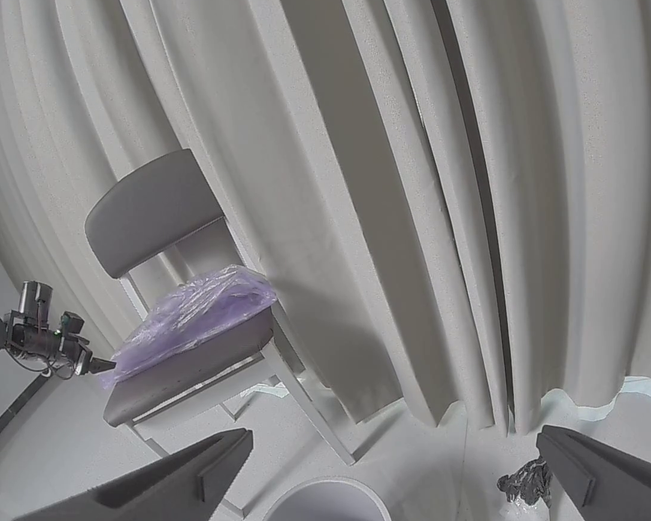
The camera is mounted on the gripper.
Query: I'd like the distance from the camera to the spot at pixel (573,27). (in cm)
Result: 24.8
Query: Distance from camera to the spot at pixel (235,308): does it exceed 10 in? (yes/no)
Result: yes
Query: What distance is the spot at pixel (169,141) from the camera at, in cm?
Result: 77.7
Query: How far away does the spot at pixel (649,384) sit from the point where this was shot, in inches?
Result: 16.9
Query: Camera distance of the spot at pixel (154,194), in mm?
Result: 751
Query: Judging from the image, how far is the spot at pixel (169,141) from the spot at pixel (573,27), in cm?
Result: 88.3
